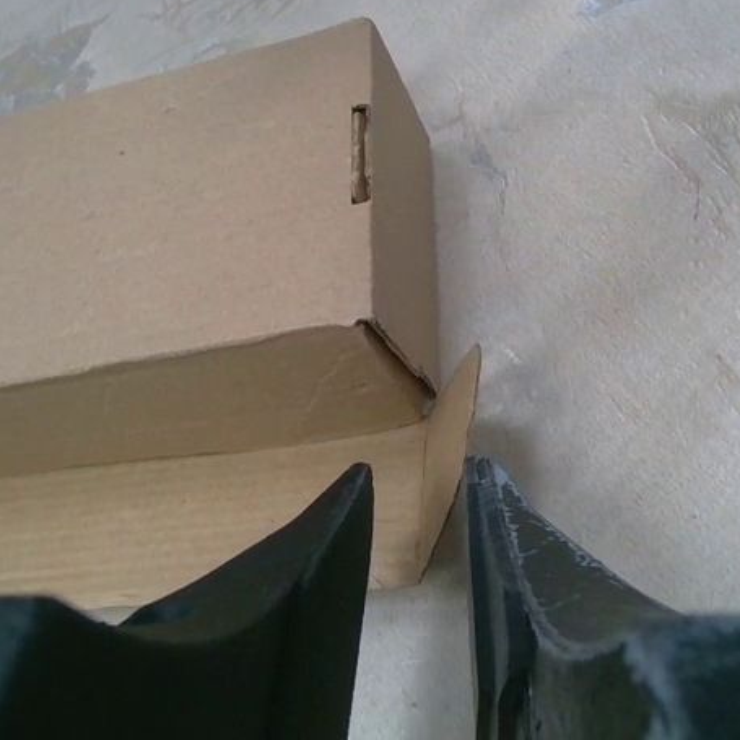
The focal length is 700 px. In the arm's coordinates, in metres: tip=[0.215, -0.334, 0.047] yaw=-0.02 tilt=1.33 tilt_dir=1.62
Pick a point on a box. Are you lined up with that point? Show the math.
Box: at (101, 309)
Going straight down, the gripper lands at: (457, 500)
Offset right in the image ≈ -0.075 m
Offset up in the image ≈ 0.039 m
Image right, in the arm's axes = (cos(yaw), sin(yaw)) = (cos(-0.02), sin(-0.02)) = (1.000, -0.020)
Image up, in the arm's axes = (-sin(yaw), cos(yaw)) = (0.020, 1.000)
Move = offset right × image right + offset up × image up = -0.075 × (1.000, -0.020) + 0.039 × (0.020, 1.000) = (-0.074, 0.041) m
New position = tip + move = (0.215, -0.334) + (-0.074, 0.041) = (0.141, -0.293) m
Length of the move = √((-0.074)² + 0.041²) = 0.085 m
Lined up (within 0.02 m)? 0.085 ≥ 0.02, so no
